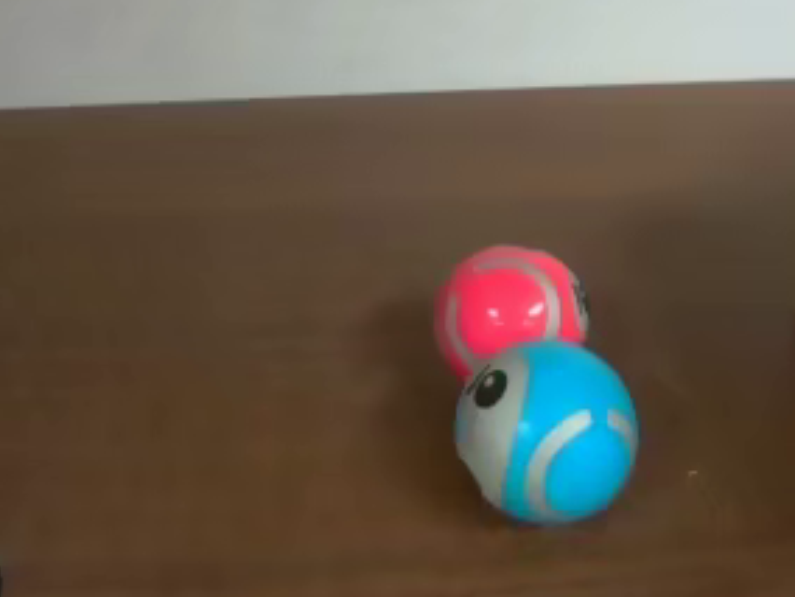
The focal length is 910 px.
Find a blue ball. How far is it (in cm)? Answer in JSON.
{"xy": [544, 421], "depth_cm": 27.5}
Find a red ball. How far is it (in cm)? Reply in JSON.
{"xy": [513, 304], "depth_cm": 32.8}
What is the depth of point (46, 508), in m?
0.316
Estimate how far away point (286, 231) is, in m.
0.475
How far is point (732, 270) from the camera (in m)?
0.432
